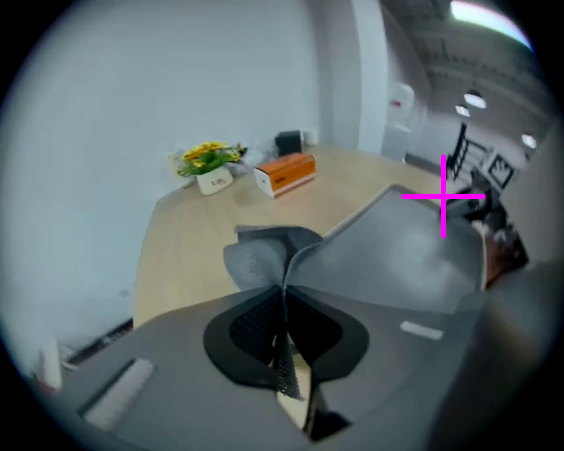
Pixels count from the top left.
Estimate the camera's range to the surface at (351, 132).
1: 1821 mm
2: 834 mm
2
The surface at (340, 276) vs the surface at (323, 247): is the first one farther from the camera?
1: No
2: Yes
1
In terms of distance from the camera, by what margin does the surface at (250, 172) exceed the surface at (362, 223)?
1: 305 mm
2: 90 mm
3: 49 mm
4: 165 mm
1
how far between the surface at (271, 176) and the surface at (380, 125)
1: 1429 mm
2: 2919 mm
1
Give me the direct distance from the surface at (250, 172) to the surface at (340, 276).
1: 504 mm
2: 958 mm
1
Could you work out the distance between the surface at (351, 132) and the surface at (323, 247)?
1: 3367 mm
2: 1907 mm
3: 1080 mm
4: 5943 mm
3
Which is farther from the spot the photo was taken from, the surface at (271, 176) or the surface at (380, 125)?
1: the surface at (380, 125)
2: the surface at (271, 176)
1
